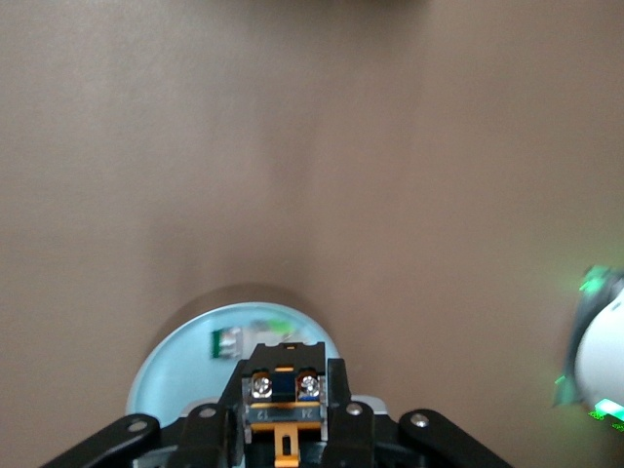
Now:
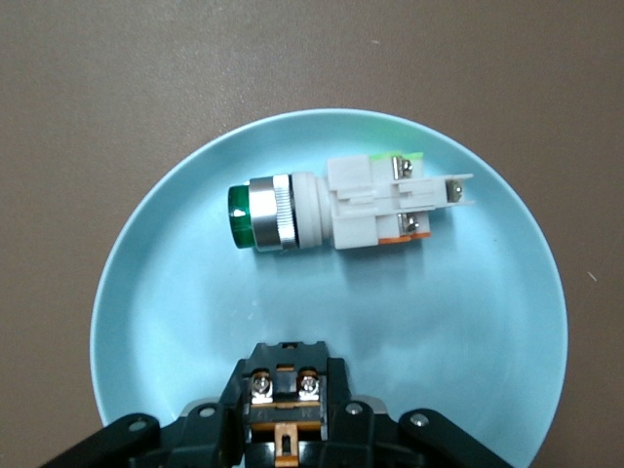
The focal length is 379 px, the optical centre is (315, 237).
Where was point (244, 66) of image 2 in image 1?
[222, 266]
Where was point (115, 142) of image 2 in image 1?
[151, 295]
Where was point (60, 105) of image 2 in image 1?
[125, 275]
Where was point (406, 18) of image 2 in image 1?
[300, 253]
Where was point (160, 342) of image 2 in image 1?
[159, 390]
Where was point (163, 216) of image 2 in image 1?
[174, 336]
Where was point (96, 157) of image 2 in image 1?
[139, 301]
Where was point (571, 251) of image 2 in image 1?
[351, 355]
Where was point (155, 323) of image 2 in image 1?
[158, 382]
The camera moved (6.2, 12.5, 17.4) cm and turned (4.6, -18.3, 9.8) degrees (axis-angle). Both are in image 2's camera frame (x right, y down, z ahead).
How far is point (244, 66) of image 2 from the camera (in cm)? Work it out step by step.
Match in image 1: (222, 266)
Lens distortion: small
Without the rotation = (222, 266) rotated by (-4.6, 18.3, -9.8) degrees = (353, 301)
Parallax in y = 301 - 66 = 235 px
Pixels from centre = 301 - 237 = 64 px
Depth = (focal length * move down - pixels from centre * move ahead) / parallax = (379 * 12.5 - 64 * 17.4) / 235 = (4737.5 - 1113.6) / 235 = 3623.9 / 235 = 15.4 cm
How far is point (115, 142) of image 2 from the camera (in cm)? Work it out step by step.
Match in image 1: (151, 295)
Lens distortion: small
Without the rotation = (151, 295) rotated by (-4.6, 18.3, -9.8) degrees = (293, 337)
Parallax in y = 337 - 142 = 195 px
Pixels from centre = 337 - 237 = 100 px
Depth = (focal length * move down - pixels from centre * move ahead) / parallax = (379 * 12.5 - 100 * 17.4) / 195 = (4737.5 - 1740) / 195 = 2997.5 / 195 = 15.4 cm
